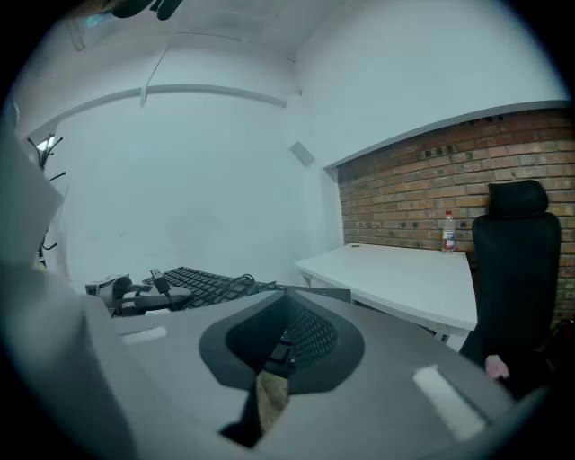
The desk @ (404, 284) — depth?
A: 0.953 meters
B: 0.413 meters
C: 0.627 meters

B

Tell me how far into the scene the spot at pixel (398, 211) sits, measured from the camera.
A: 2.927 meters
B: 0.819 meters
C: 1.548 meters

B

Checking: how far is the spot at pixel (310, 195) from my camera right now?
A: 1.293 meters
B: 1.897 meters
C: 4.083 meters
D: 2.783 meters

A

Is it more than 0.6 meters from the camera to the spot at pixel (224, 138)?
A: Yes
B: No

A

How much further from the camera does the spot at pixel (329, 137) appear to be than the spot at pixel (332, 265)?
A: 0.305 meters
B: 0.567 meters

A

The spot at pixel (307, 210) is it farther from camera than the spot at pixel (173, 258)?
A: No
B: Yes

B

